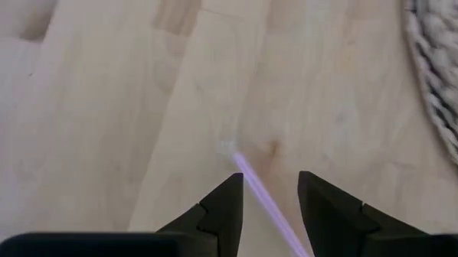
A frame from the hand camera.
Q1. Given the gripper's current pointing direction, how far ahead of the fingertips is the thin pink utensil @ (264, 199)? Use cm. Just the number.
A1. 3.7

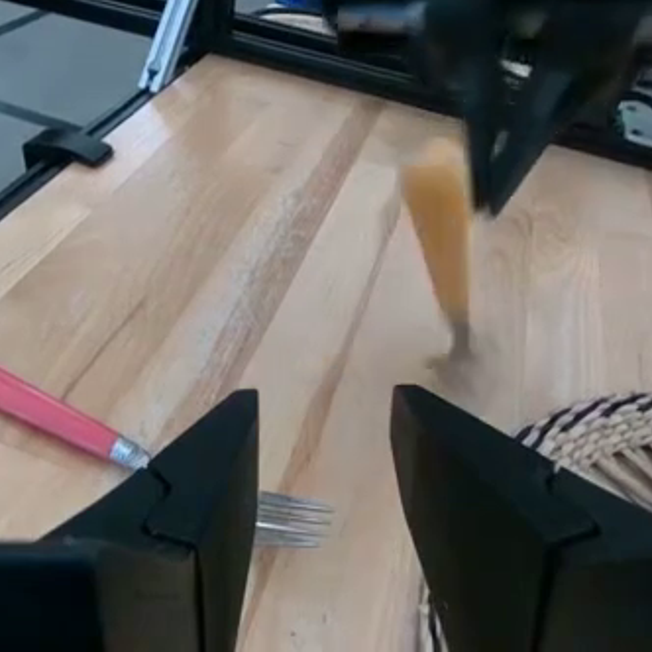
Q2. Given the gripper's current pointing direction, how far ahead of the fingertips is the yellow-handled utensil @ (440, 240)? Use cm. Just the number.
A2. 16.4

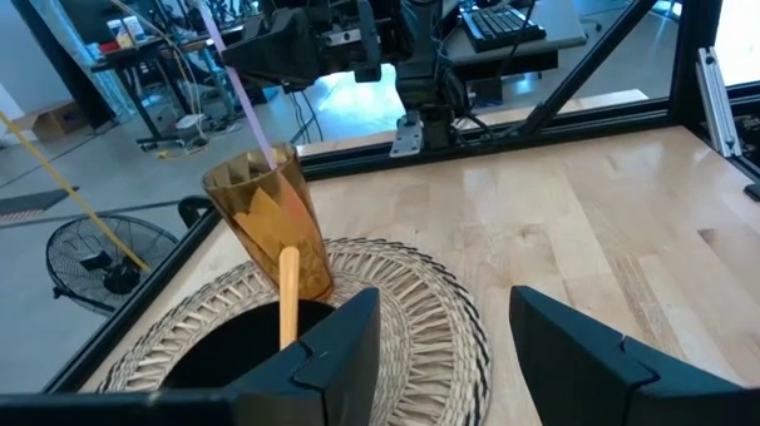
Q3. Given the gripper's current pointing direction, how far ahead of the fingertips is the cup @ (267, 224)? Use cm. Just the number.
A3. 24.4

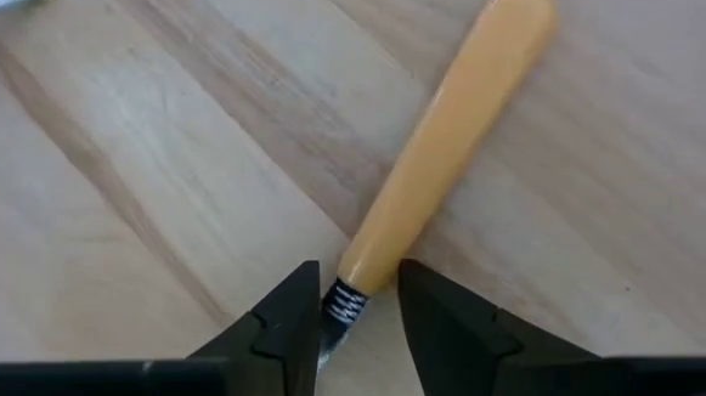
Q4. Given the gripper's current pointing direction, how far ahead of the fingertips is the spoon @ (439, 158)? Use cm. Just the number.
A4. 0.6

